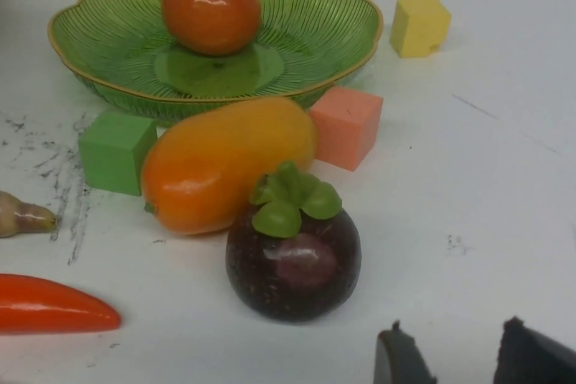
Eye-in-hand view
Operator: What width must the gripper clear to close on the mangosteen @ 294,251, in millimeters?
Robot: 60 mm
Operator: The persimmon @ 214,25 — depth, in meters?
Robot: 0.441 m
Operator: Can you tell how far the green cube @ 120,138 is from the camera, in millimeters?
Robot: 328 mm
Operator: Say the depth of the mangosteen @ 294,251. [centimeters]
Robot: 23.7 cm
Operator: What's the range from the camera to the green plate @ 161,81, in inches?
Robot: 17.4 in
